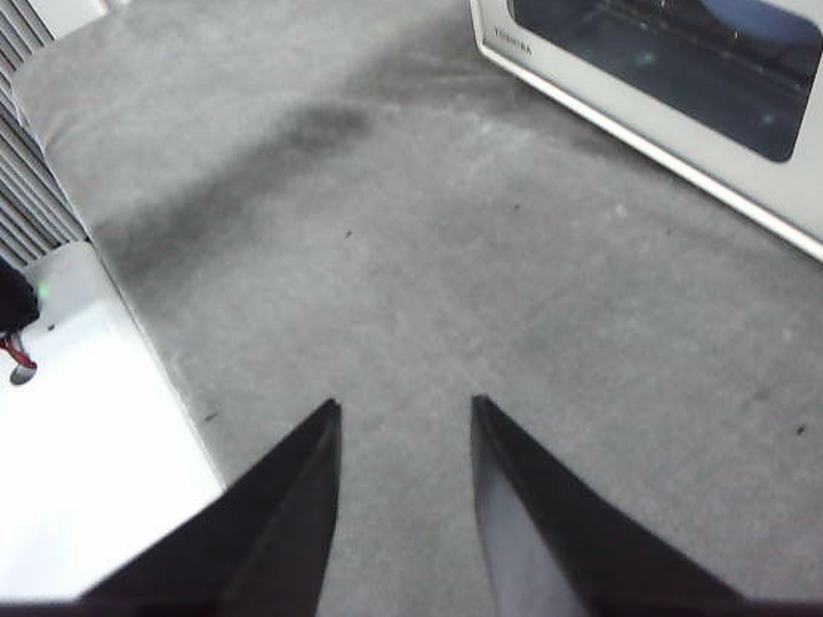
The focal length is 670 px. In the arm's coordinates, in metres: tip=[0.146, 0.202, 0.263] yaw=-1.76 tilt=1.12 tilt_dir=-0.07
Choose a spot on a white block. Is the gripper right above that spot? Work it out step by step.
White block: pixel (37, 469)
Where the gripper would land: below the picture
Offset right in the picture: about -0.290 m
Offset up in the picture: about 0.122 m
Picture right, in the arm's axes = (cos(yaw), sin(yaw)) = (cos(-1.76), sin(-1.76)) = (-0.188, -0.982)
Picture up, in the arm's axes = (-sin(yaw), cos(yaw)) = (0.982, -0.188)
Move = offset right * picture right + offset up * picture up = -0.290 * (-0.188, -0.982) + 0.122 * (0.982, -0.188) = (0.174, 0.262) m
Goal = tip + move = (0.146, 0.202) + (0.174, 0.262) = (0.320, 0.464) m
Length of the move = sqrt(0.174^2 + 0.262^2) = 0.315 m
Lined up (within 0.02 m)? 0.315 >= 0.02, so no
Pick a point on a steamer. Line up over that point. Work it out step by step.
Steamer: pixel (807, 188)
Where the gripper would land: below the picture
Offset right in the picture: about 0.172 m
Offset up in the picture: about 0.198 m
Picture right, in the arm's axes = (cos(yaw), sin(yaw)) = (cos(-1.76), sin(-1.76)) = (-0.188, -0.982)
Picture up, in the arm's axes = (-sin(yaw), cos(yaw)) = (0.982, -0.188)
Move = offset right * picture right + offset up * picture up = 0.172 * (-0.188, -0.982) + 0.198 * (0.982, -0.188) = (0.162, -0.206) m
Goal = tip + move = (0.146, 0.202) + (0.162, -0.206) = (0.308, -0.004) m
Length of the move = sqrt(0.162^2 + (-0.206)^2) = 0.262 m
Lined up to begin with (within 0.02 m)? 0.262 >= 0.02, so no
